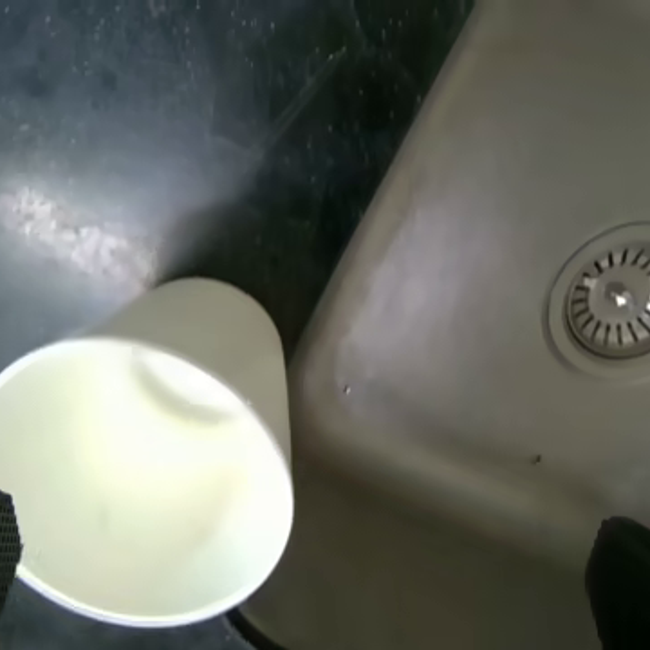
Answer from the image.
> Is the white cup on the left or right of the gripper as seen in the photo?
left
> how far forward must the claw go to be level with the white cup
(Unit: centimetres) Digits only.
6.3
